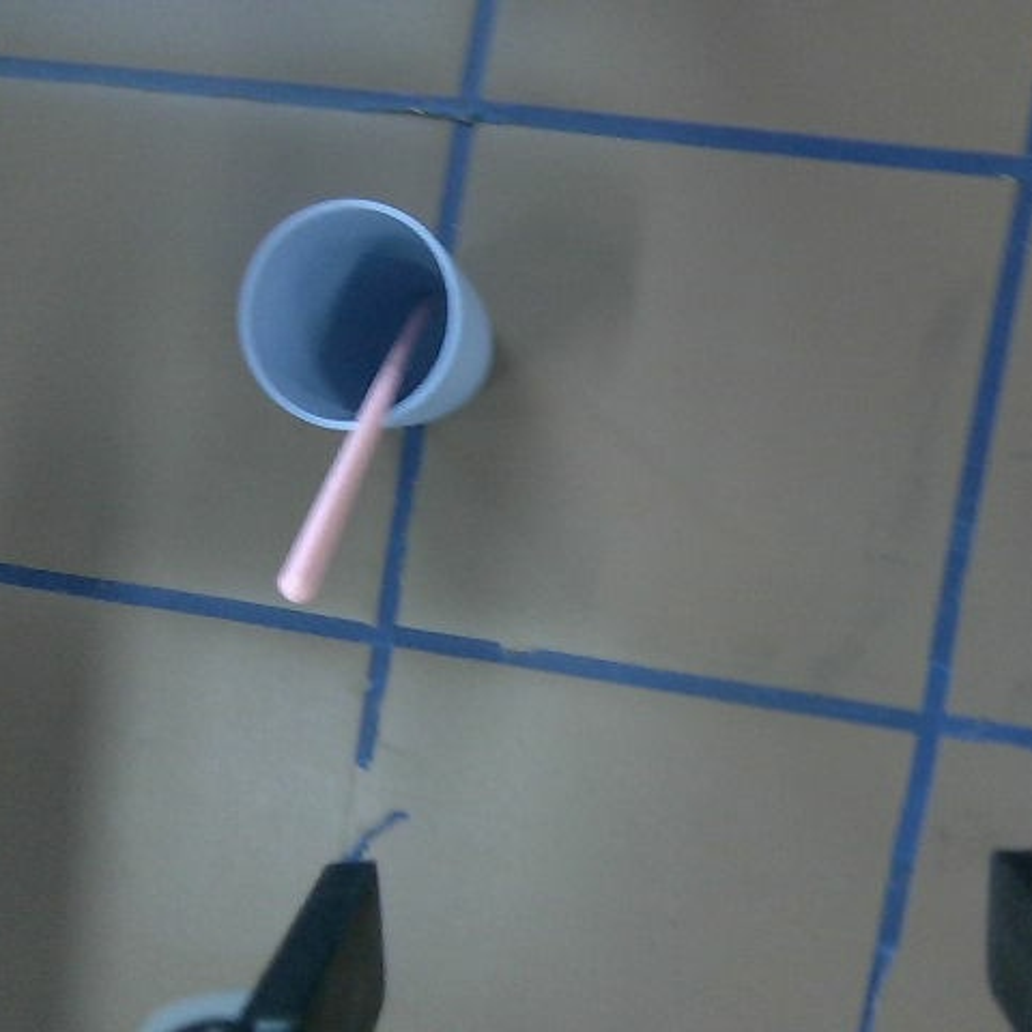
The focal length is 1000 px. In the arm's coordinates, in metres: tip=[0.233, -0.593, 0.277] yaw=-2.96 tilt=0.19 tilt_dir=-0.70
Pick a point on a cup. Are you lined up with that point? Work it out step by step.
Cup: at (345, 269)
Going straight down, the gripper lands at: (713, 668)
Gap right in the picture ~ -0.138 m
Gap up in the picture ~ 0.165 m
Picture right, in the arm's axes = (cos(yaw), sin(yaw)) = (cos(-2.96), sin(-2.96)) = (-0.984, -0.181)
Picture up, in the arm's axes = (-sin(yaw), cos(yaw)) = (0.181, -0.984)
Move = gap right * picture right + gap up * picture up = -0.138 * (-0.984, -0.181) + 0.165 * (0.181, -0.984) = (0.166, -0.137) m
New position = tip + move = (0.233, -0.593) + (0.166, -0.137) = (0.399, -0.730) m
Length of the move = sqrt(0.166**2 + (-0.137)**2) = 0.215 m
Lined up (within 0.02 m)? 0.215 >= 0.02, so no
